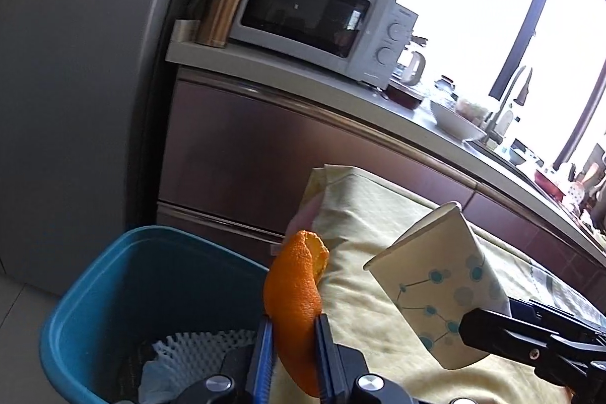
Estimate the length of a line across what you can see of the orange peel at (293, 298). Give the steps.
Actual span ≈ 6.1 cm
Endpoints: (288, 374), (299, 231)
Span in pixels = √((299 − 288)² + (374 − 231)²) = 143 px
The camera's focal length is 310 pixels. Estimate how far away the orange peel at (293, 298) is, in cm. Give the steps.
Depth = focal length × actual span / span in pixels = 310 × 6.1 / 143 = 13.2 cm
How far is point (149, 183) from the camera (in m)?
0.66
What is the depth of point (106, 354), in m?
0.28
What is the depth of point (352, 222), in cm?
32.3
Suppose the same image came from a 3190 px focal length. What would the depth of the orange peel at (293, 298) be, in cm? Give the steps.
Depth = focal length × actual span / span in pixels = 3190 × 6.1 / 143 = 136.1 cm
